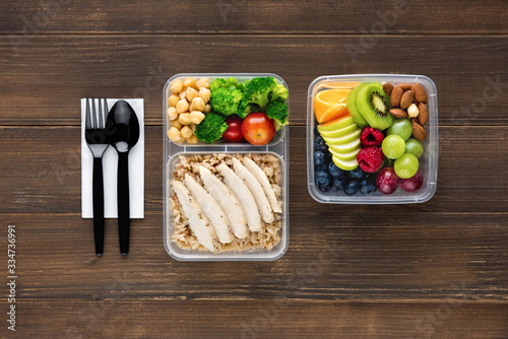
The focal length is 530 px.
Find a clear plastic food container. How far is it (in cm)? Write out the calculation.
Location: (224, 148)
Endpoints: (213, 73), (230, 260)
Span in the image = sqrt((230 - 213)^2 + (260 - 73)^2) = 188 px
Actual span: about 20.8 cm
Distance = focal length * actual span / span in the image = 530 * 20.8 / 188 = 58.6 cm
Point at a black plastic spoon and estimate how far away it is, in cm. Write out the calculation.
Location: (122, 145)
Endpoints: (122, 100), (124, 253)
Span in the image = sqrt((124 - 122)^2 + (253 - 100)^2) = 153 px
Actual span: about 16.7 cm
Distance = focal length * actual span / span in the image = 530 * 16.7 / 153 = 57.8 cm
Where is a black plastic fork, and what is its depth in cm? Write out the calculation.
Location: (97, 150)
Endpoints: (92, 97), (99, 254)
Span in the image = sqrt((99 - 92)^2 + (254 - 97)^2) = 157 px
Actual span: about 17.3 cm
Distance = focal length * actual span / span in the image = 530 * 17.3 / 157 = 58.4 cm
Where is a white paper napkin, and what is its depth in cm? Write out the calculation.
Location: (113, 170)
Endpoints: (109, 217), (124, 98)
Span in the image = sqrt((124 - 109)^2 + (217 - 98)^2) = 120 px
Actual span: about 13.4 cm
Distance = focal length * actual span / span in the image = 530 * 13.4 / 120 = 59.2 cm
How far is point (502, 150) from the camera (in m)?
0.594
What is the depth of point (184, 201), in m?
0.569
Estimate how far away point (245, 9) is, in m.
0.592
